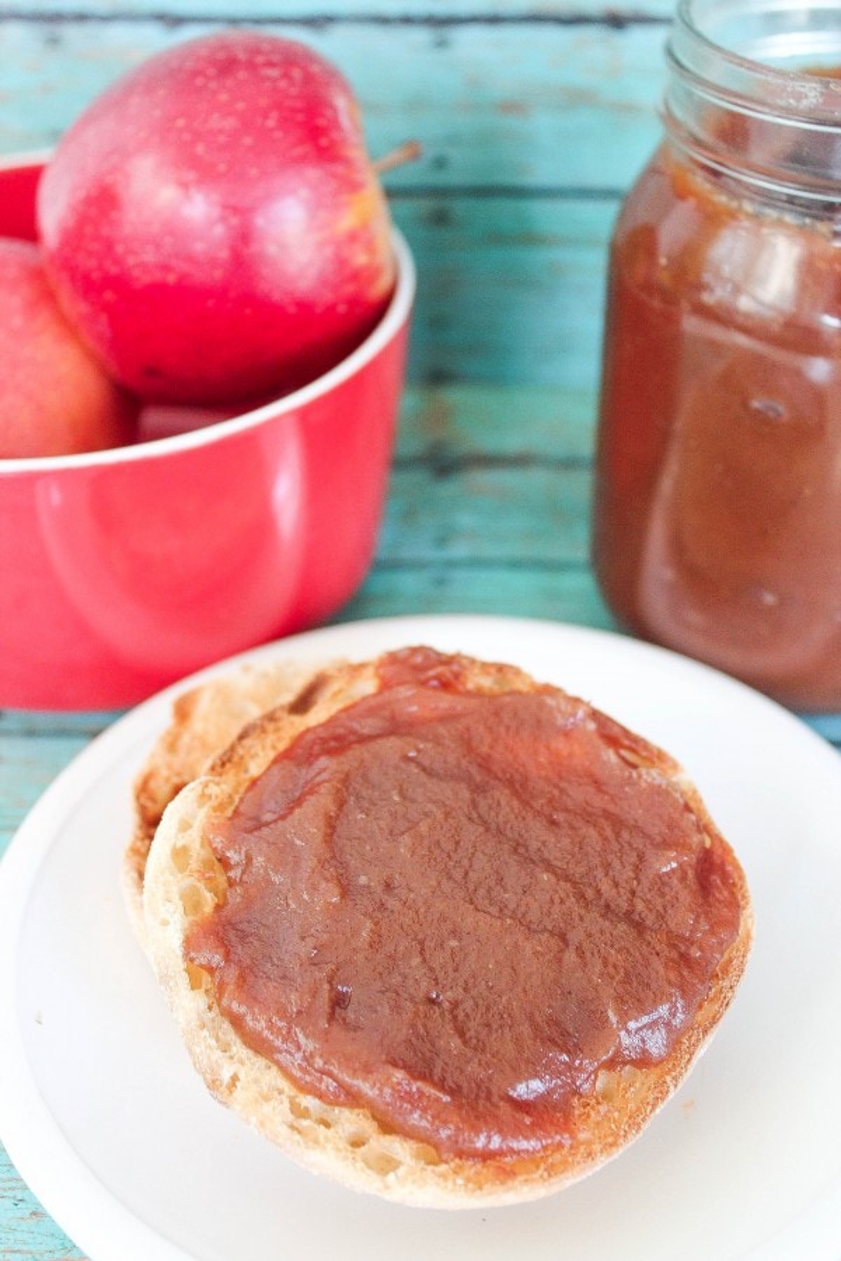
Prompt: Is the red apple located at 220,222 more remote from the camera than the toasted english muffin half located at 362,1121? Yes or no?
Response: Yes

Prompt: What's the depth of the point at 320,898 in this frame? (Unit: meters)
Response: Depth: 0.310 m.

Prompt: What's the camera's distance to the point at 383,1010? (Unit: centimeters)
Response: It's about 29.8 cm away.

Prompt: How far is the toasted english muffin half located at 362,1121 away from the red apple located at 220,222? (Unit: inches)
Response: I'd say 6.6 in.

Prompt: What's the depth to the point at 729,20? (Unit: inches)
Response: I'd say 14.7 in.

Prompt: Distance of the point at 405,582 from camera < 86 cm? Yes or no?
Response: Yes

